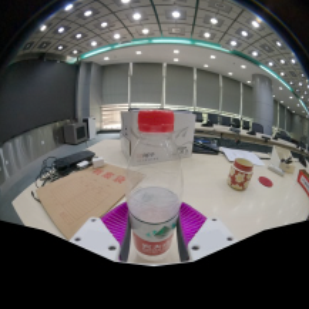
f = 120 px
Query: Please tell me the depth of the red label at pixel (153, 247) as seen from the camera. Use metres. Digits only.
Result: 0.126
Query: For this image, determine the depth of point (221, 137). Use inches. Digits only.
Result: 68.4
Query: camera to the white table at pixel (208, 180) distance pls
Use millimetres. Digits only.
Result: 416
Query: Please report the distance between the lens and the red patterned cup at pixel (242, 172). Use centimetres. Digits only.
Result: 32.0
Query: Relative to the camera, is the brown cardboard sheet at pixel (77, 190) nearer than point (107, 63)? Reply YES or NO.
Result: YES
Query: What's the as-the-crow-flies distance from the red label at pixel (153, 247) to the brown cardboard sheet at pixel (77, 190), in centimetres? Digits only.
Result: 30.6
